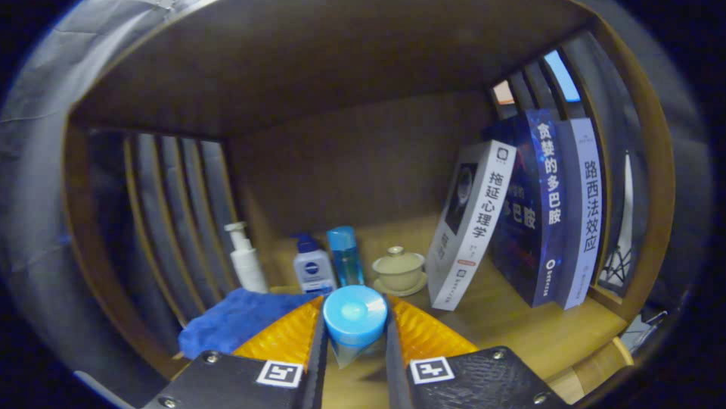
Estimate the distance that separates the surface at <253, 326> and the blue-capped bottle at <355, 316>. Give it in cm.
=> That's roughly 20.1 cm.
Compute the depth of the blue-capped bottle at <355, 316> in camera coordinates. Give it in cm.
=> The blue-capped bottle at <355, 316> sits about 10.7 cm away.
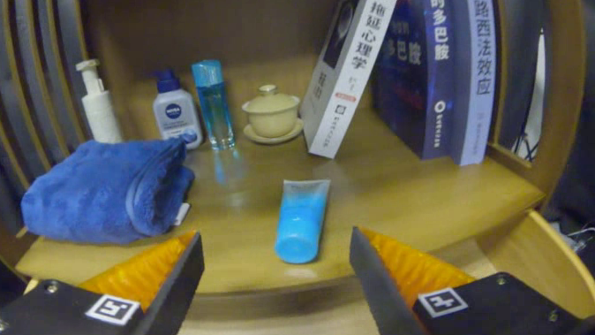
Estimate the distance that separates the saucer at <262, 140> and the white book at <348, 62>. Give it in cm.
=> That's roughly 17.1 cm.
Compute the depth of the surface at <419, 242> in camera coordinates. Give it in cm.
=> The surface at <419, 242> sits about 21.3 cm away.
